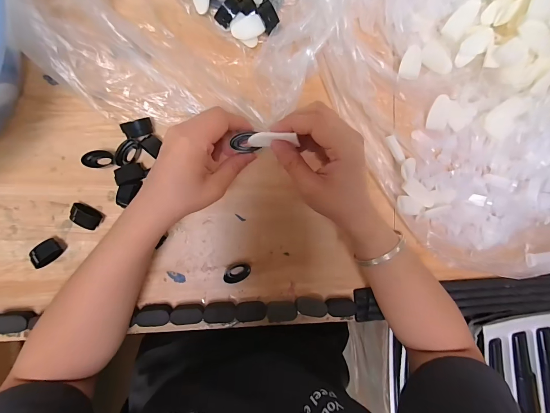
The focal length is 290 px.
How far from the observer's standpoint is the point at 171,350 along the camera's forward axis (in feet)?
1.436

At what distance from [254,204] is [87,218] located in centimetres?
18.9

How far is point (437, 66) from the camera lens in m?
0.350

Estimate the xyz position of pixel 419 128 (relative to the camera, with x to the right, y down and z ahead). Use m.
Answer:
(0.189, -0.102, 0.372)

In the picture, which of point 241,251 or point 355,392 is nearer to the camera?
point 241,251

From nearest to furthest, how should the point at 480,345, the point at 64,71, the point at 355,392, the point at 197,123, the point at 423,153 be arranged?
the point at 197,123 → the point at 64,71 → the point at 423,153 → the point at 480,345 → the point at 355,392

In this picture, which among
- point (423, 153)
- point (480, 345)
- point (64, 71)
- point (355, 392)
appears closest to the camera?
point (64, 71)

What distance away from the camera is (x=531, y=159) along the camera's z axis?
0.379 meters

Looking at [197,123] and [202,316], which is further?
[202,316]

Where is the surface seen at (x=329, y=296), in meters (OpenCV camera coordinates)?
(0.071, 0.116, 0.370)

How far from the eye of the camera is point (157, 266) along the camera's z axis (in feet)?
1.135

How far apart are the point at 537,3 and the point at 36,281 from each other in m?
0.635

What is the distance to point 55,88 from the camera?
328 millimetres

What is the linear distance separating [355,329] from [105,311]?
2.562ft

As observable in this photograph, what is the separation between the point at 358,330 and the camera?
86.2 cm

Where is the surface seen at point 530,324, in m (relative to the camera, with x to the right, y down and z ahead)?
(0.388, 0.178, 0.433)

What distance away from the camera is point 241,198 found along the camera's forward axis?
13.85 inches

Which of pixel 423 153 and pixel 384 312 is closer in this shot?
pixel 384 312

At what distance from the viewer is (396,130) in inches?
14.73

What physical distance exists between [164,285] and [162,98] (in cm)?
22.4

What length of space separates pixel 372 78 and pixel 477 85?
13.6 cm

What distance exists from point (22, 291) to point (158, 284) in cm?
15.2

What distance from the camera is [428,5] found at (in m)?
0.352
